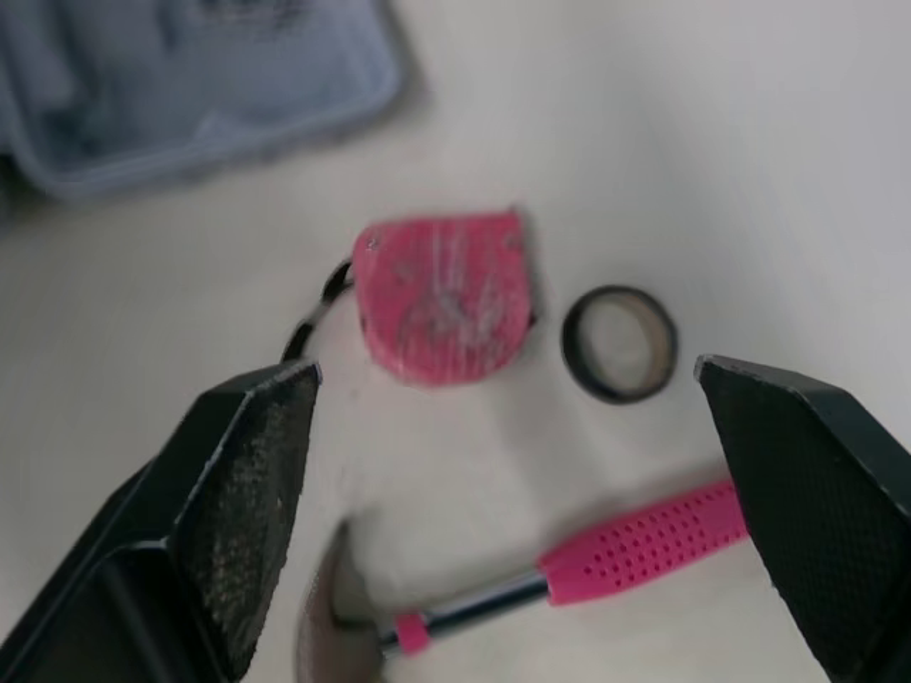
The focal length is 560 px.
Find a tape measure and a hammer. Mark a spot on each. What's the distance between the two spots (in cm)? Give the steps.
Tape measure: pixel (443, 298), depth: about 18.9 cm
Hammer: pixel (646, 541), depth: about 18.3 cm
Difference across the image: about 10.5 cm
Depth difference = 18.9 - 18.3 = 0.6 cm
Straight-line distance = sqrt(difference across the image^2 + depth difference^2) = sqrt(10.5^2 + 0.6^2) = 10.5 cm
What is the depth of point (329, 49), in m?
0.198
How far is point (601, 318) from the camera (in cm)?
20.6
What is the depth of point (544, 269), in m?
0.205
